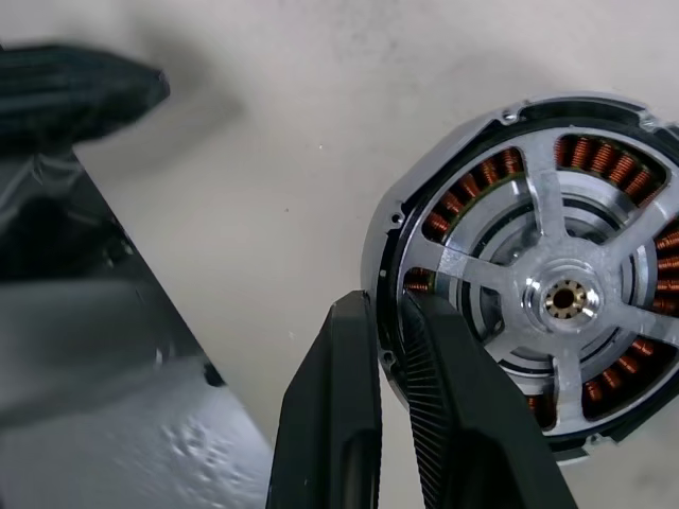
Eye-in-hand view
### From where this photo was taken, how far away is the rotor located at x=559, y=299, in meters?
The camera is 0.087 meters from the rotor located at x=559, y=299.

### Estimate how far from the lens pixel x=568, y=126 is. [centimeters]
Looks like 8.5 centimeters.

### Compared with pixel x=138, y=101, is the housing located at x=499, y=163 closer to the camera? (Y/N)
Y

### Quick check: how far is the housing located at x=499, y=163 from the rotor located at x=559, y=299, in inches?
About 1.2 inches, straight-line.

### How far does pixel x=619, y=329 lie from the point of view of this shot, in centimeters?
Pixel x=619, y=329 sits about 9.0 centimeters away.

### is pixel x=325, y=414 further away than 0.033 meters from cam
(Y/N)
Y

